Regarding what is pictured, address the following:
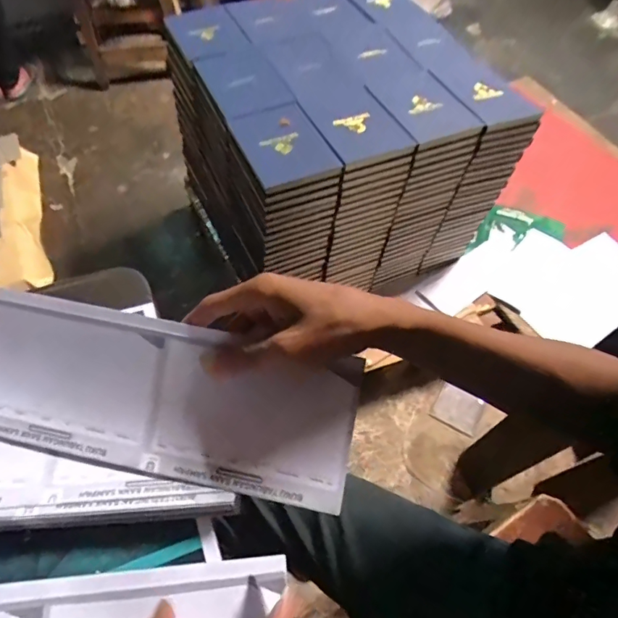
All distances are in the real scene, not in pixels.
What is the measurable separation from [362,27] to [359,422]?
96.8 cm

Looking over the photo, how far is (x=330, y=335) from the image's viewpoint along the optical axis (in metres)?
0.313

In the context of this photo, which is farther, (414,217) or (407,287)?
(407,287)

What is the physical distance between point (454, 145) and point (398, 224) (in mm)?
210

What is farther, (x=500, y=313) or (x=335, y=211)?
(x=500, y=313)

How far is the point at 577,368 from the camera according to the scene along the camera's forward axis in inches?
13.80

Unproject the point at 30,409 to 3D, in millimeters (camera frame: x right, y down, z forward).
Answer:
(-222, 80, 355)

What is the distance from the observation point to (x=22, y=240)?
1.331m

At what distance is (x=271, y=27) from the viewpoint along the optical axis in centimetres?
109.3

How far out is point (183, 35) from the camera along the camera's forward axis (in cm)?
105.0

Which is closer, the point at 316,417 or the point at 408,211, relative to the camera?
the point at 316,417

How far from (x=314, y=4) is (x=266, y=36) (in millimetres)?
170

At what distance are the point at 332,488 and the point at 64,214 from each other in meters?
1.602

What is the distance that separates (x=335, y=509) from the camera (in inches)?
12.93

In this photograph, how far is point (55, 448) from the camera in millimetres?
344

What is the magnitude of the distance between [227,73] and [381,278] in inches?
23.60

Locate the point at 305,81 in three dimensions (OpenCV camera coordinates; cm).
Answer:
(-0.8, -46.8, 95.2)

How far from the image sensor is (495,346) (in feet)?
1.109

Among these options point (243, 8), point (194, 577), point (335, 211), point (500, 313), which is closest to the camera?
point (194, 577)

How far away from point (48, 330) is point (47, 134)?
187.6 centimetres

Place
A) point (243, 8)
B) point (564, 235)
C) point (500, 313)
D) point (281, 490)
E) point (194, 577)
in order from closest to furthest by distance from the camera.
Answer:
point (194, 577)
point (281, 490)
point (243, 8)
point (500, 313)
point (564, 235)

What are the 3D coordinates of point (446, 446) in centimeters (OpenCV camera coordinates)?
(34.8, 34.9, 115.9)

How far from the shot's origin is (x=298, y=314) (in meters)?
0.312
